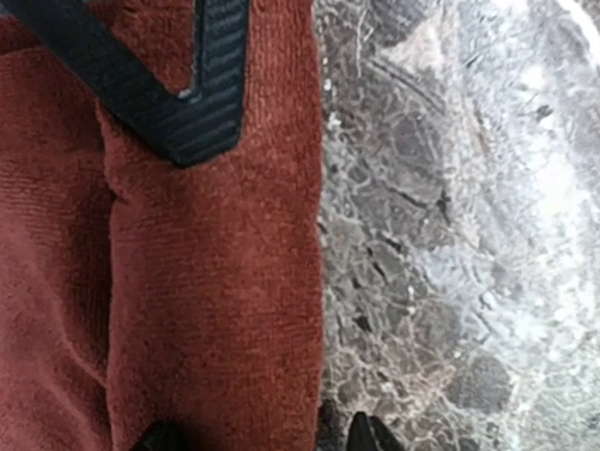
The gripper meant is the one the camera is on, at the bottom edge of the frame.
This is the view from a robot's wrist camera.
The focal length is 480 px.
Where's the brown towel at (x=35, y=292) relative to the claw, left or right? Left for the brown towel at (x=35, y=292).
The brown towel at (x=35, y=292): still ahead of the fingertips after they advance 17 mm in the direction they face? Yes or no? yes
